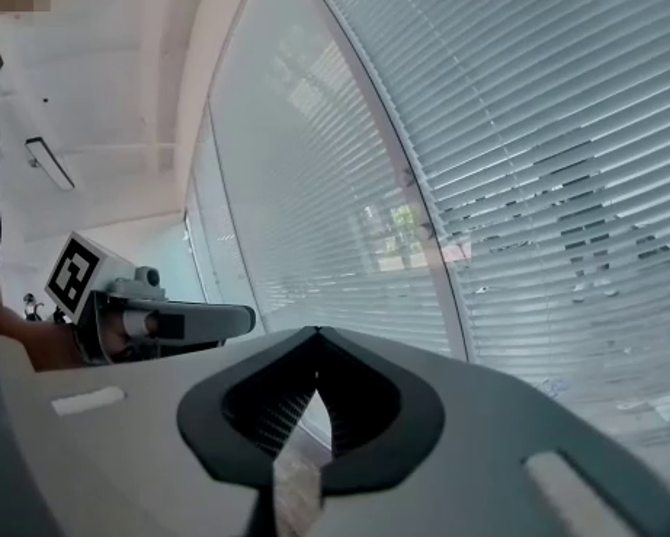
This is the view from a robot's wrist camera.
1. Find the distance between pixel (364, 239) and pixel (474, 300). In mm, please.
283
2. Find the distance between pixel (398, 31) and pixel (154, 64). In mm, please.
2541
3. Find the distance between pixel (481, 141) and pixel (521, 184). In mm, please.
92
4. Compute the depth of pixel (297, 214) in camera coordinates. In mm, please.
717
5. From where the camera sits, does pixel (364, 239) lie nearer than pixel (474, 300)? Yes or no?
no
6. For my depth test, please say which of pixel (398, 31) and pixel (154, 64) is the farther object.
pixel (154, 64)
7. how far away is pixel (481, 141) from the camera in this shot
In mm, please.
281
8. Tell me the distance from the viewpoint to pixel (521, 184). In mm, please.
266
